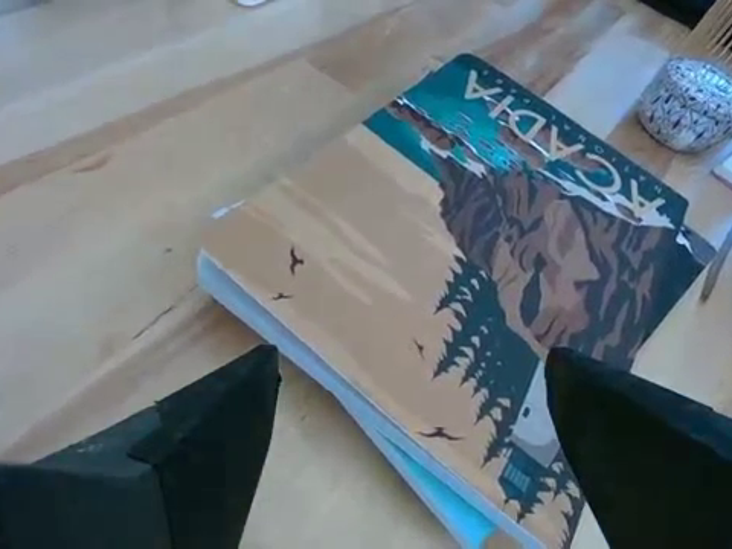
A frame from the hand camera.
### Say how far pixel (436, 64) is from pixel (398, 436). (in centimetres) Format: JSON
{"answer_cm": 28.2}

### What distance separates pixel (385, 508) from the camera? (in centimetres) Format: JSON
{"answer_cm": 17.2}

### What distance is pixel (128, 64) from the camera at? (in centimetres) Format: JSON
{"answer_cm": 27.4}

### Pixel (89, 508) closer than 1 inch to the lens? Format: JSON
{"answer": false}

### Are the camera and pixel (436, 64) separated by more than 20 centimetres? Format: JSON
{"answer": true}

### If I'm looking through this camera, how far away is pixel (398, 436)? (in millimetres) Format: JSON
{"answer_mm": 159}

